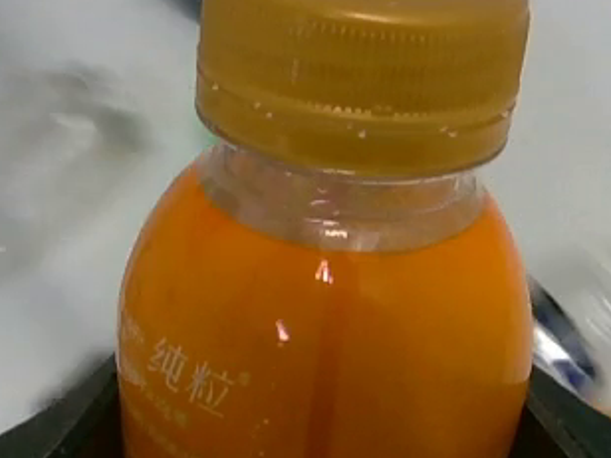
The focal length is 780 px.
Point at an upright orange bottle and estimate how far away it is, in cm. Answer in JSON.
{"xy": [320, 359], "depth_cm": 9.5}
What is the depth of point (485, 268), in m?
0.105
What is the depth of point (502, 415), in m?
0.109
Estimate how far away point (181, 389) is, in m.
0.101
